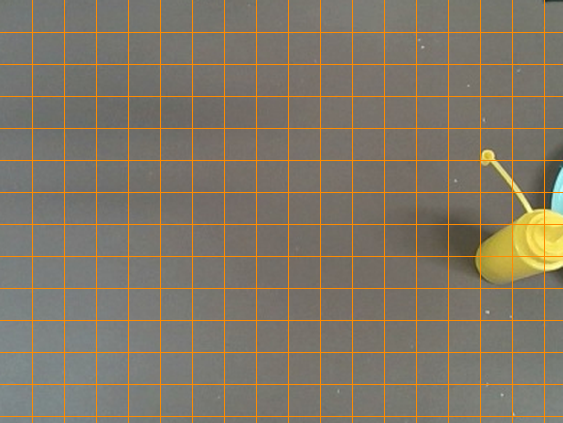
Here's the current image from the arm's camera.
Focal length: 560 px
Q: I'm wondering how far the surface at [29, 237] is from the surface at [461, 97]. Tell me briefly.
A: About 47.8 cm, straight-line.
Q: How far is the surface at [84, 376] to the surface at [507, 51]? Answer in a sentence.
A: My estimate is 55.6 cm.
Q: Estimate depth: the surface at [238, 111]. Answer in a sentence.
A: Its depth is about 61.0 cm.
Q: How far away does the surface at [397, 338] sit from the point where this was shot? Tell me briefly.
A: Around 53.9 cm.
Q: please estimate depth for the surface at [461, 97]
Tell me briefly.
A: 58.7 cm.
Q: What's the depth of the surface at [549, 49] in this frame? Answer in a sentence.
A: It's roughly 58.9 cm from the lens.
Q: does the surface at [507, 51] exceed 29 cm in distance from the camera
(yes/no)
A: yes
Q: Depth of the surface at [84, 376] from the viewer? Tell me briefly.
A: Somewhere near 56.6 cm.
